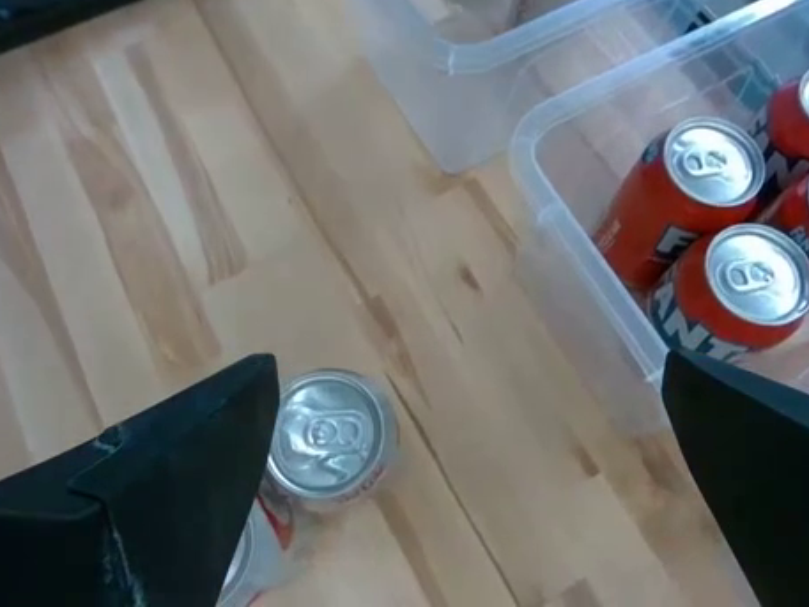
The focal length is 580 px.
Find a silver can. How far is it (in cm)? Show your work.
Location: (333, 453)
Edges: (320, 510), (350, 372)
Size in the image = √((350 − 320)² + (510 − 372)²) = 141 px
Actual size ≈ 6.1 cm
Depth = focal length × actual size / size in the image = 580 × 6.1 / 141 = 25.1 cm
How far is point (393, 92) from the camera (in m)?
0.461
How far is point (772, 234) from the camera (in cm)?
28.9
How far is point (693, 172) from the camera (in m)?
0.301
